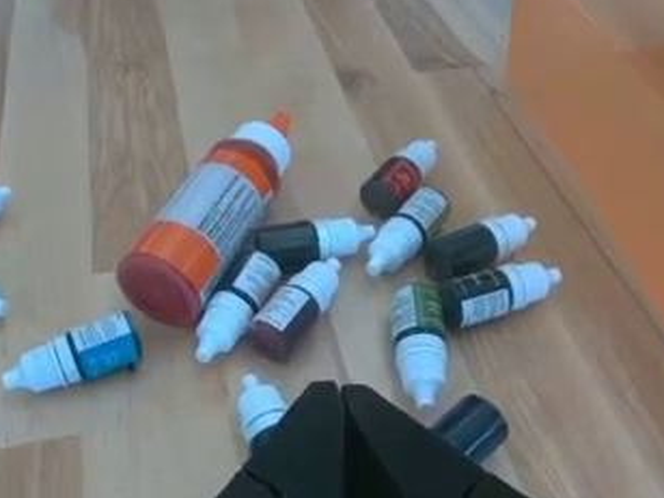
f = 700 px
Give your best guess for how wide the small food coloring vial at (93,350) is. 1.8 cm
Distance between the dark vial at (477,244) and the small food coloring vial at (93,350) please 15.1 cm
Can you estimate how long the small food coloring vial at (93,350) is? 4.8 cm
